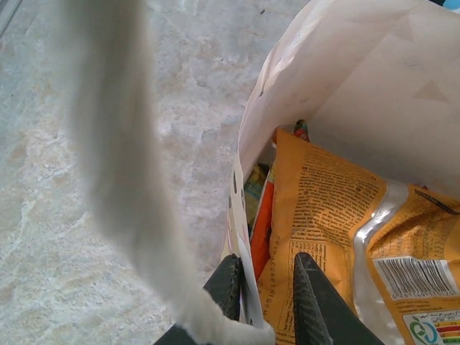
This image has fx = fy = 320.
gripper has to go left to reach the bag at (397, 67)?
a) Yes b) No
Answer: b) No
Up or down, and how much, to bring the fingers in line with the bag at (397, 67) in the wrist camera picture?
a) up: 1.7 inches b) down: 1.7 inches
Answer: a) up: 1.7 inches
How far ahead along the tool axis is the bag at (397, 67) from the TCP?
a) 26.2 inches b) 6.6 inches c) 3.3 inches d) 13.1 inches
Answer: c) 3.3 inches
